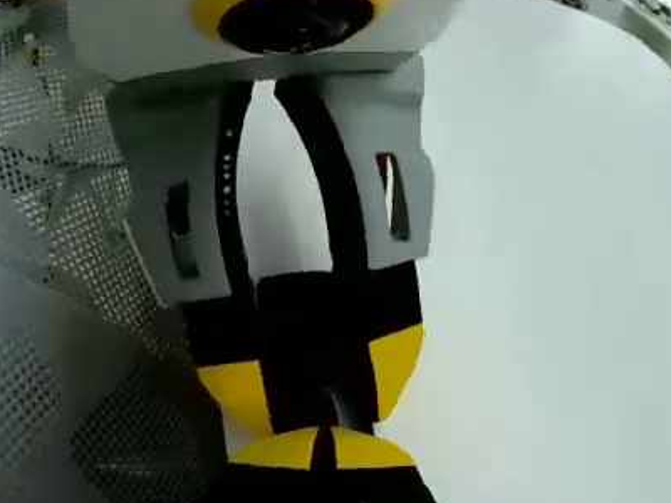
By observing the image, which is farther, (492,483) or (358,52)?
(492,483)

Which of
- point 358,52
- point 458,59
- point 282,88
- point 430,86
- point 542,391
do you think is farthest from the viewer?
point 458,59

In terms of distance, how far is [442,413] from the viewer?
0.15 m

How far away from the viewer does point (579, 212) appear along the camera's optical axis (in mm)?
216

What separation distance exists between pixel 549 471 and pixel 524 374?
56 mm

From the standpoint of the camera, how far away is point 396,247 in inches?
4.40

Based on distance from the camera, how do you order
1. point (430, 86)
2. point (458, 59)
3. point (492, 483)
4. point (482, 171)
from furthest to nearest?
point (458, 59), point (430, 86), point (482, 171), point (492, 483)

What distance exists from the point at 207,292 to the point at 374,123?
72mm

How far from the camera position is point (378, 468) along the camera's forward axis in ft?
0.26

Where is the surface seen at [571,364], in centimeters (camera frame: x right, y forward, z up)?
(13.2, 15.8, -6.2)

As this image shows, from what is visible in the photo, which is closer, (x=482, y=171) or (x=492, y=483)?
(x=492, y=483)

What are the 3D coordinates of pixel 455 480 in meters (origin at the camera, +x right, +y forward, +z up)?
(0.055, 0.129, -0.103)

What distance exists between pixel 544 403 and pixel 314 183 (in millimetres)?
180

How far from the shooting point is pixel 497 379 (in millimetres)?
154

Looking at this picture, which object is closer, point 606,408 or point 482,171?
point 606,408

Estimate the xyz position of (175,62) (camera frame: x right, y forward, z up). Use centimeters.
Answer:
(-3.4, 6.3, 4.1)

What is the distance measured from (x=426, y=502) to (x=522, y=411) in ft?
0.37

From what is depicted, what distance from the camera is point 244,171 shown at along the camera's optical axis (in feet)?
0.69

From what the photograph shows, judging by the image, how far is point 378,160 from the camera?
103 millimetres

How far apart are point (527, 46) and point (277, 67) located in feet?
1.53

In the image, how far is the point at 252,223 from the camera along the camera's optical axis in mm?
191

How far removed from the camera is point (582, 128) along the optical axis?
0.28 metres

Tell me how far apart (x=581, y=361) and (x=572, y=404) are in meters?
0.03
